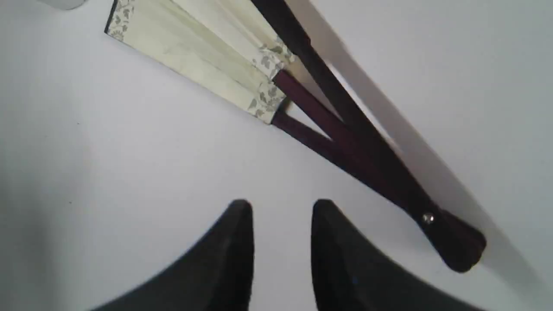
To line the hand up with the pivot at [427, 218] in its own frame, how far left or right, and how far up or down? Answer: 6.4 cm to the right, 2.3 cm down.
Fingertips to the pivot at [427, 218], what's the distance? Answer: About 8.0 cm.
